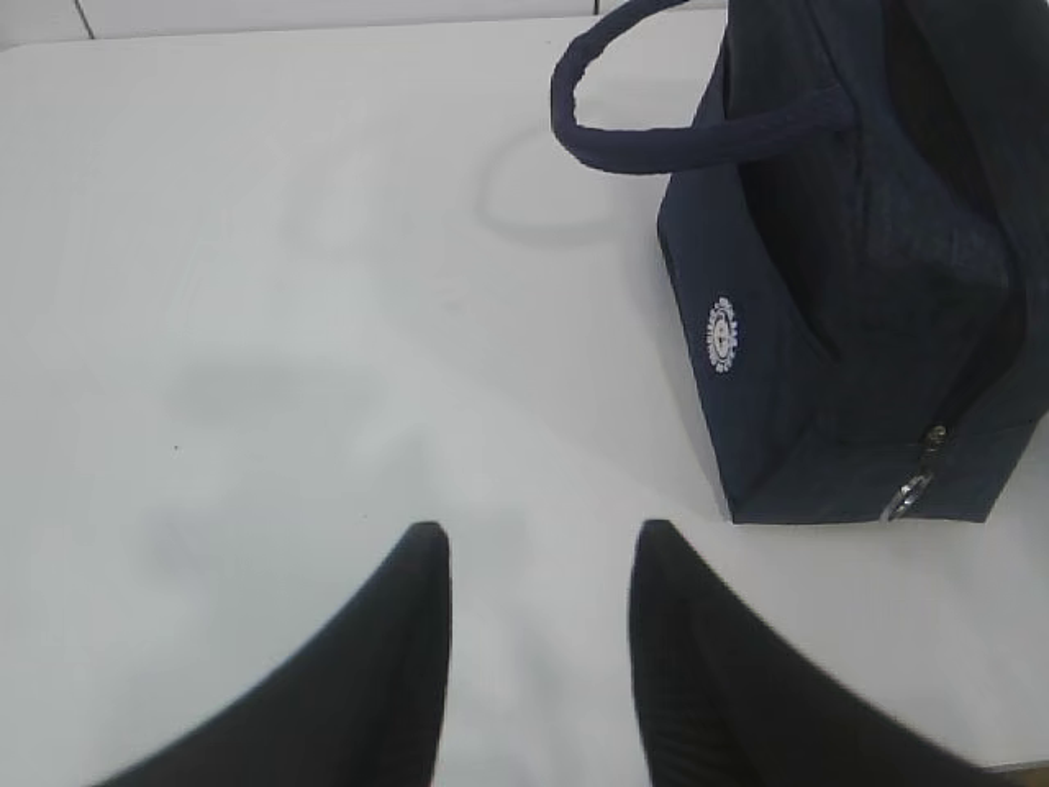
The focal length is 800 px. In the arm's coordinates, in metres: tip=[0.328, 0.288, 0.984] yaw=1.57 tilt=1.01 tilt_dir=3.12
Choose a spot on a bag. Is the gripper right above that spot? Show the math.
Bag: at (853, 328)
Where the gripper would land: below the image
Gap right in the image ≈ 0.111 m
Gap up in the image ≈ 0.128 m
Image right, in the arm's axes = (cos(yaw), sin(yaw)) = (cos(1.57), sin(1.57)) = (0.001, 1.000)
Image up, in the arm's axes = (-sin(yaw), cos(yaw)) = (-1.000, 0.001)
Move = gap right × image right + gap up × image up = 0.111 × (0.001, 1.000) + 0.128 × (-1.000, 0.001) = (-0.128, 0.111) m
Target = tip + move = (0.328, 0.288) + (-0.128, 0.111) = (0.200, 0.399) m
Length of the move = √((-0.128)² + 0.111²) = 0.169 m
Lined up (within 0.02 m)? 0.169 ≥ 0.02, so no
